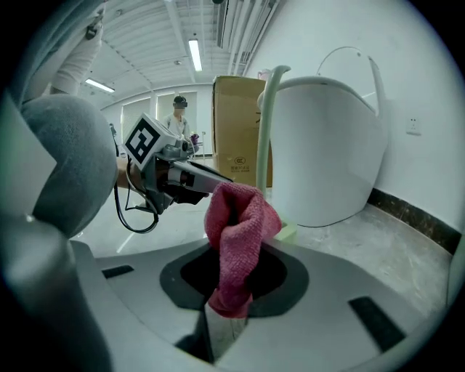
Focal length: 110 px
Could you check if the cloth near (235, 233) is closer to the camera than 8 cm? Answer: yes
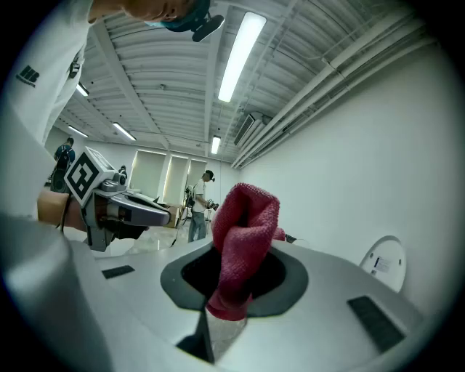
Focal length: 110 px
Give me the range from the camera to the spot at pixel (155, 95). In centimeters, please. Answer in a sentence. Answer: The z-distance from the camera to the spot at pixel (155, 95) is 157.0 cm.
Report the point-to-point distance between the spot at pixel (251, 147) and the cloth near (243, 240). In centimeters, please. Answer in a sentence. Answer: A straight line from the spot at pixel (251, 147) to the cloth near (243, 240) would be 307.8 cm long.
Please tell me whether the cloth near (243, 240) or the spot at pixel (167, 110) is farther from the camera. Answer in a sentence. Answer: Of the pair the cloth near (243, 240) and the spot at pixel (167, 110), the one farther out is the spot at pixel (167, 110).
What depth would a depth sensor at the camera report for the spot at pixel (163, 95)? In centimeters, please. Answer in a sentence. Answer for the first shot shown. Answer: The distance between the lens and the spot at pixel (163, 95) is 315.4 cm.
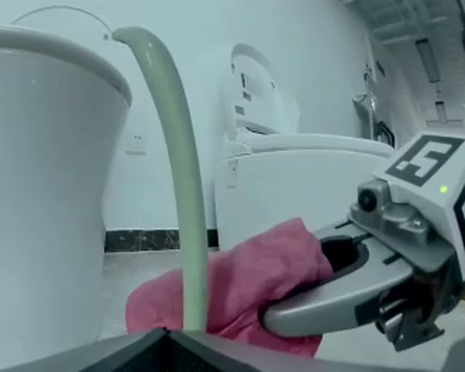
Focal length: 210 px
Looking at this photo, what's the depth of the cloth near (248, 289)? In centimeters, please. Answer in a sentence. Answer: From where the picture was taken, the cloth near (248, 289) is about 12.8 cm away.
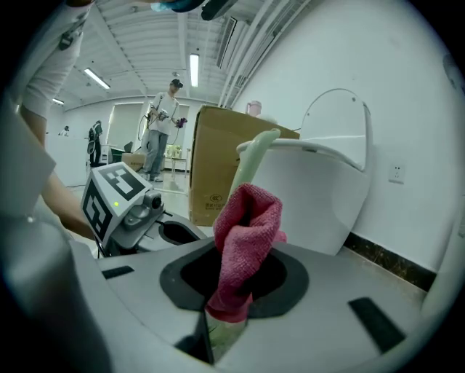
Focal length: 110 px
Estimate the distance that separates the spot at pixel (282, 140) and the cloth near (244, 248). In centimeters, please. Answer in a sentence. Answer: The real-world distance between the spot at pixel (282, 140) and the cloth near (244, 248) is approximately 20.5 cm.
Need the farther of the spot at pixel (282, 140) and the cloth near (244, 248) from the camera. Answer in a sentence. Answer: Between the spot at pixel (282, 140) and the cloth near (244, 248), the one lying at greater depth is the spot at pixel (282, 140).
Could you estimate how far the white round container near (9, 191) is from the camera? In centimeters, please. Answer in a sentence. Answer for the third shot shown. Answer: From the look of it, the white round container near (9, 191) is 12.8 cm from the camera.
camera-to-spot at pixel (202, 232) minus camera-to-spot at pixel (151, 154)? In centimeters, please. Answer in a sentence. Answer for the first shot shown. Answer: The depth gap between the spot at pixel (151, 154) and the farther spot at pixel (202, 232) is 18.0 cm.
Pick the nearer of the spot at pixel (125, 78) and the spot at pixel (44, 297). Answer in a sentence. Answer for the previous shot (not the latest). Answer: In the depth comparison of the spot at pixel (125, 78) and the spot at pixel (44, 297), the closer one is the spot at pixel (44, 297).
